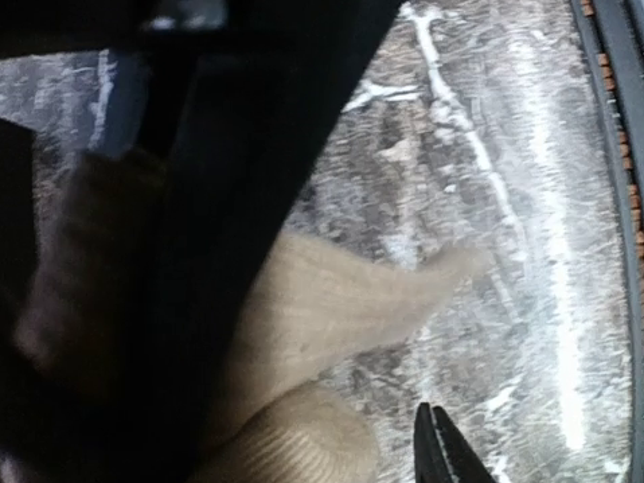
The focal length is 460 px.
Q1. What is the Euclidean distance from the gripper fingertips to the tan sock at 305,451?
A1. Approximately 33 millimetres.

